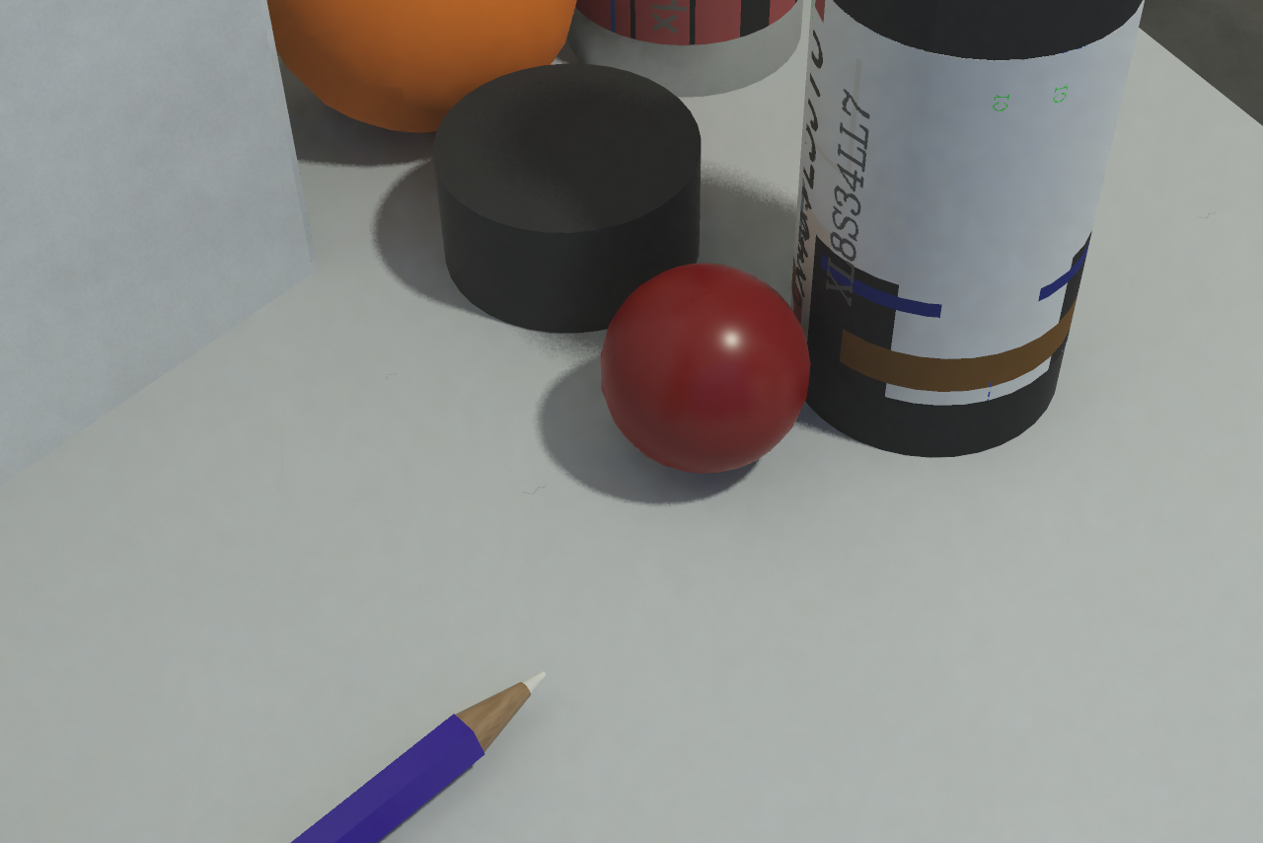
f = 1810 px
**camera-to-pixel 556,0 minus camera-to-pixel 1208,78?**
-44.6 inches.

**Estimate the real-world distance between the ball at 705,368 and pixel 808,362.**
1.0 inches.

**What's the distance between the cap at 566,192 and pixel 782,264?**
2.1 inches.

